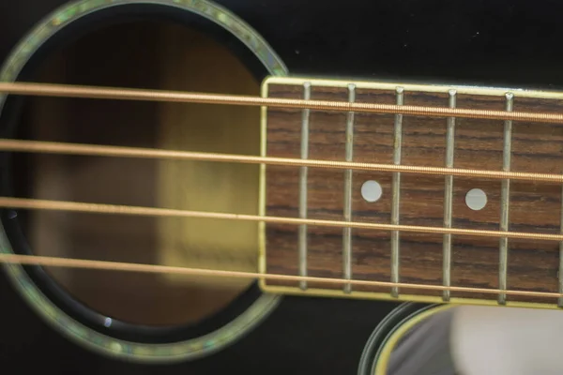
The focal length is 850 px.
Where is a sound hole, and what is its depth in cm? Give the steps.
Position in the image: (144, 177)
Edge pixels: (135, 22), (155, 323)
Size in the image = sqrt((155 - 135)**2 + (323 - 22)**2) = 302 px
Physical size ~ 10.5 cm
Depth = focal length * physical size / size in the image = 850 * 10.5 / 302 = 29.6 cm
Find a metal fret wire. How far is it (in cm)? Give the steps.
Position in the image: (395, 194)
Edge pixels: (395, 297), (399, 87)
Size in the image = sqrt((399 - 395)**2 + (297 - 87)**2) = 210 px
Physical size ~ 6.2 cm
Depth = focal length * physical size / size in the image = 850 * 6.2 / 210 = 25.1 cm
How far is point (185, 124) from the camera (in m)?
0.291
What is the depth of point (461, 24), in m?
0.244
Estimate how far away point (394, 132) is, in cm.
24.6
